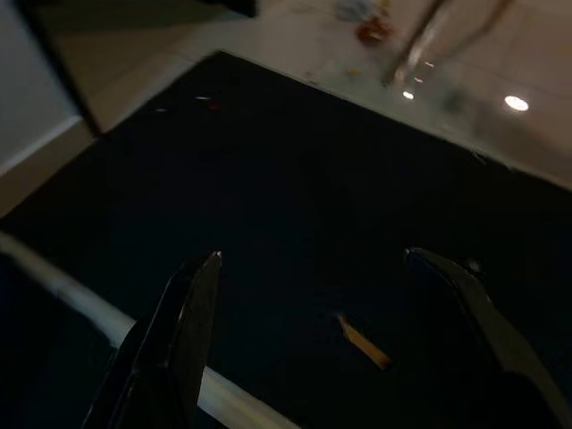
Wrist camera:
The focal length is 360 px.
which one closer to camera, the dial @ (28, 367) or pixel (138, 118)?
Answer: not found
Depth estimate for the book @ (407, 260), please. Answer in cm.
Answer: not in frame
